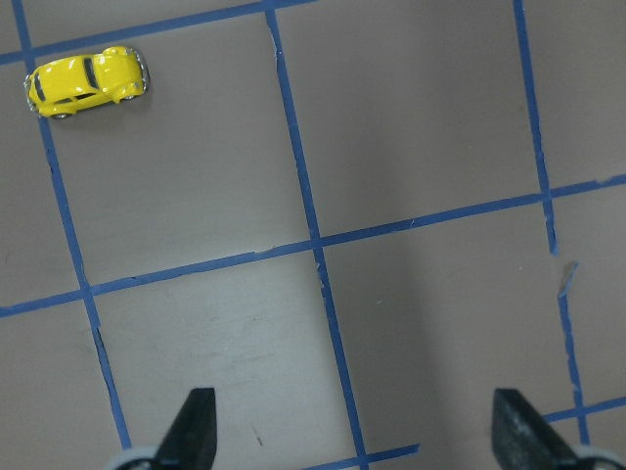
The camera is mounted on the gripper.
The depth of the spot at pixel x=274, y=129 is 45 centimetres.
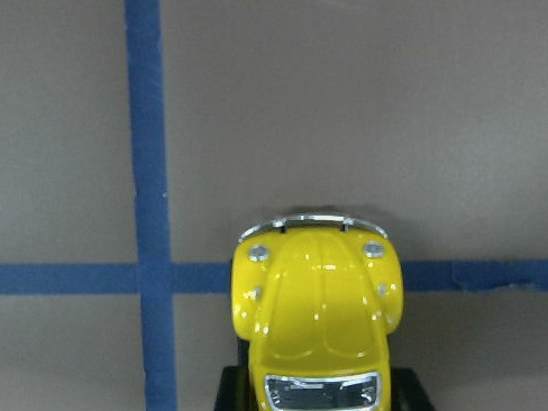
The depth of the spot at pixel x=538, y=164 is 16 centimetres.
